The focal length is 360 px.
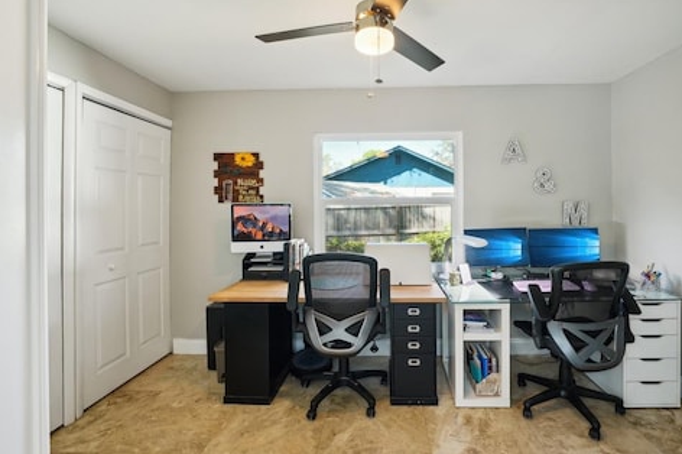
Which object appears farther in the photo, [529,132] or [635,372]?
[529,132]

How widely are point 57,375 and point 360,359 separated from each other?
80.1 inches

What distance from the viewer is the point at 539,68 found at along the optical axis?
260cm

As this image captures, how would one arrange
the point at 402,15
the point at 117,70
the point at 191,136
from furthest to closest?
the point at 191,136
the point at 117,70
the point at 402,15

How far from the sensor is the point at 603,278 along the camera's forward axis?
6.32 ft

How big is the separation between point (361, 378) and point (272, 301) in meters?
0.88

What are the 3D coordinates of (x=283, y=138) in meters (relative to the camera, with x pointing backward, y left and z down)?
(-3.29, 0.49, -0.81)

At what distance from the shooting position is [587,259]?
269 centimetres

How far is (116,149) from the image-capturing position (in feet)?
9.23

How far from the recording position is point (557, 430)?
208 cm

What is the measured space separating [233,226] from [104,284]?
3.09ft

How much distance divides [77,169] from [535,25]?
3.01 m

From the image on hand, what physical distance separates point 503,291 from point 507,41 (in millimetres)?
1705

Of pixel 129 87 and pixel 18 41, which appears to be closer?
pixel 18 41

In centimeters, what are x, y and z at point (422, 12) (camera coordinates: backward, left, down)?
(-188, -46, -118)

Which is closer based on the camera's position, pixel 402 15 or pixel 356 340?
pixel 402 15

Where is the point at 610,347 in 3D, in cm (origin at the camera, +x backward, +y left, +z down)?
(-206, -165, 73)

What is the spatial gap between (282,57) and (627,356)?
306cm

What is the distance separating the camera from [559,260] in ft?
8.97

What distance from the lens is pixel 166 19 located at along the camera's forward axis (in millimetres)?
2113

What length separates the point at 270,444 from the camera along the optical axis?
216 cm

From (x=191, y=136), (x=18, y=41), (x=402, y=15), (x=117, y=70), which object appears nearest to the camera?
(x=18, y=41)

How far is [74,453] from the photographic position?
2.24 m
